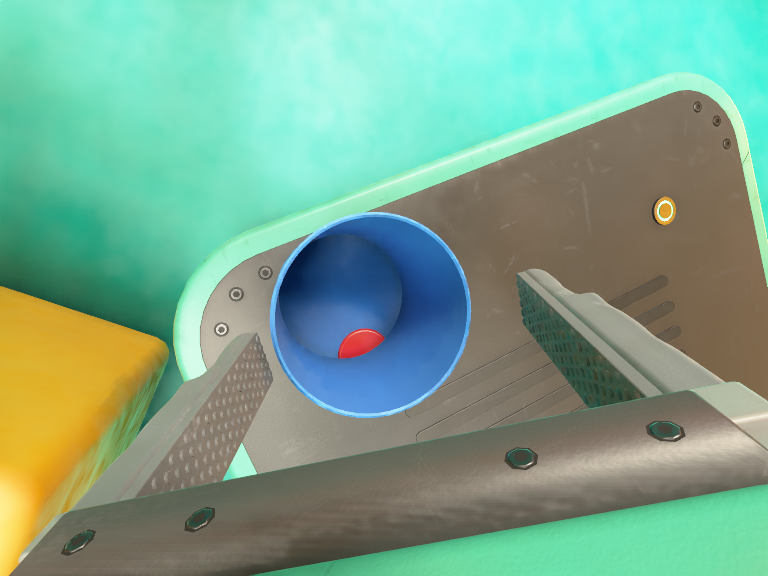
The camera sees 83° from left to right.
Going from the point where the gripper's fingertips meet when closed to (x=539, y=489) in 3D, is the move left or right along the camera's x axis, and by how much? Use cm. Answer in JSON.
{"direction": "right", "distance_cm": 1.8}

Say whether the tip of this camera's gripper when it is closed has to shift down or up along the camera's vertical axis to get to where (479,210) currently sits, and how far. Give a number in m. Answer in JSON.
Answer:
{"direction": "up", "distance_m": 0.070}

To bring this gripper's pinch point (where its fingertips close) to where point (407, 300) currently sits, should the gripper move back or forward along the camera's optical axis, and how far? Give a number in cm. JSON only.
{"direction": "forward", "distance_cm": 8.3}

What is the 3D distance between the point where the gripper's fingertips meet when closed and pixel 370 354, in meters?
0.086

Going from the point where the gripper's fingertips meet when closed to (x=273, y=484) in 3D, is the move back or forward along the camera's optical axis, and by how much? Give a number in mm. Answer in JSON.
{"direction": "back", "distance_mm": 113}

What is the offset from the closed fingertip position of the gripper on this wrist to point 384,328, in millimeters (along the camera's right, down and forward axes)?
(-2, 9, 91)

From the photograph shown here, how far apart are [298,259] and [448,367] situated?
11.1 cm

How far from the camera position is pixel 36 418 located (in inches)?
9.14

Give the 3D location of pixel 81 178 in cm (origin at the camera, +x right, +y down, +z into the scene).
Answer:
(-31.1, -11.3, 44.7)

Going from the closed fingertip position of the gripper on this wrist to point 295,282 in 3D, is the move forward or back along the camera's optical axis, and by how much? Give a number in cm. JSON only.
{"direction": "forward", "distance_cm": 7.3}

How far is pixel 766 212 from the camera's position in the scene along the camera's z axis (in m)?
0.714

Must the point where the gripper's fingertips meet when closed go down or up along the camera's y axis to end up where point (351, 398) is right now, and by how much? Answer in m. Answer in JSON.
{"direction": "down", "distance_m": 0.035}

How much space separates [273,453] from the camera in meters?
0.271

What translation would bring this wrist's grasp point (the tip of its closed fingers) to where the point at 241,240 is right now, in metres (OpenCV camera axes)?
(-0.086, -0.045, 0.071)

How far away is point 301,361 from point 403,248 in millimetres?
81

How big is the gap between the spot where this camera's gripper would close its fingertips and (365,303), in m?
0.087

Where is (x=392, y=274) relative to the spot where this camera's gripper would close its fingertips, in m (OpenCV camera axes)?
(0.003, -0.026, 0.089)

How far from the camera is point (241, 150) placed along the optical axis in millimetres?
487

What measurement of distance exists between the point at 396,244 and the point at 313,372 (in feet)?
0.268

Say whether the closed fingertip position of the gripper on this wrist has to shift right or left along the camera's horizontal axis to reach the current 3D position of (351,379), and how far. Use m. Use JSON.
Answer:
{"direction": "left", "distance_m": 0.020}
